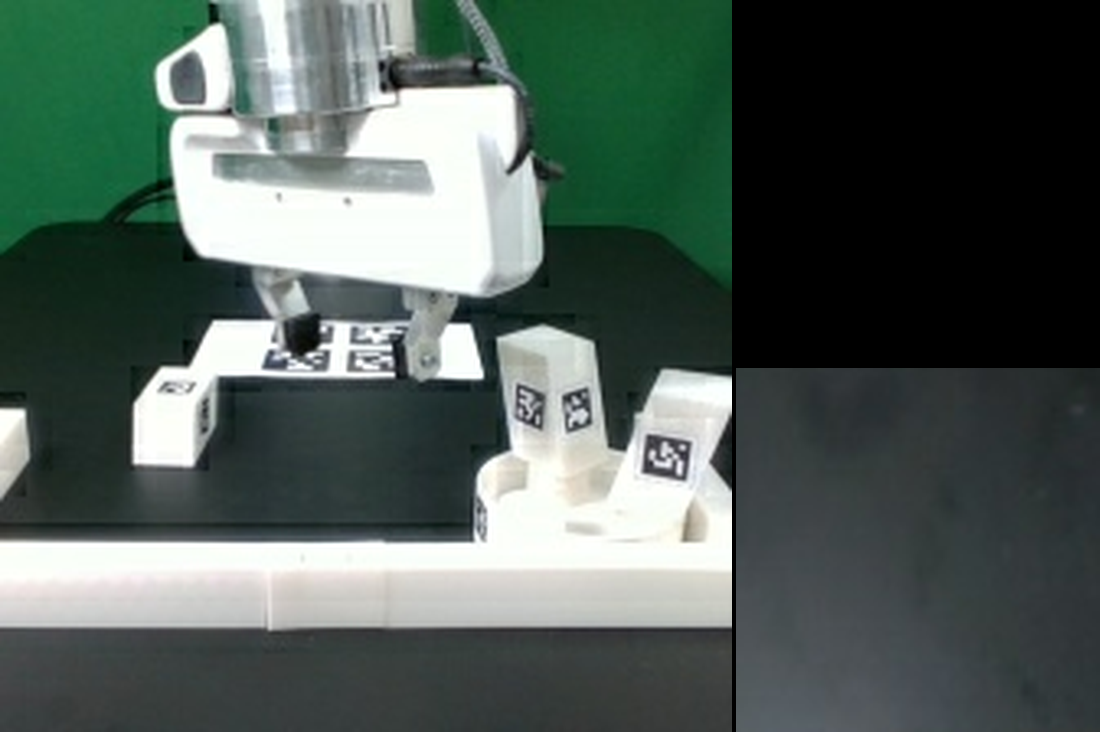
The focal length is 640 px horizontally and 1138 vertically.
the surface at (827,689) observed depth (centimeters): 17
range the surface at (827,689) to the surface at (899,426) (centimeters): 4
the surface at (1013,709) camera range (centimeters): 17
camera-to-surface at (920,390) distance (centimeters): 16
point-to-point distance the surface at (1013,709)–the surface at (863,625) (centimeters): 4
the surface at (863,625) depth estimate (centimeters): 17
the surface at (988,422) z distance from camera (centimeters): 16
